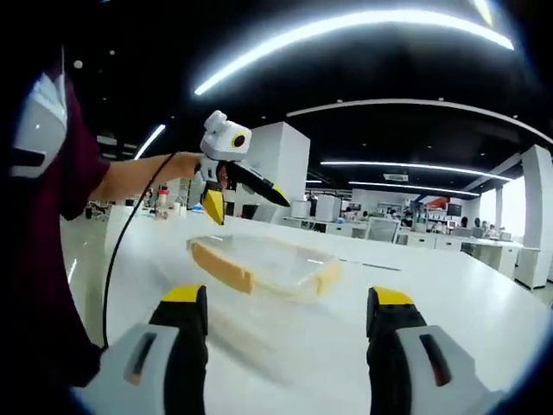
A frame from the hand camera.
measured distance the spot at (251, 281) to the spot at (428, 150) (feet): 15.9
distance from camera to the spot at (394, 224) (feet): 6.6
est. distance the spot at (232, 79) to the spot at (319, 172) (feet): 12.6
the spot at (301, 163) observed depth (feet): 12.6
the spot at (319, 172) depth (feet): 18.0
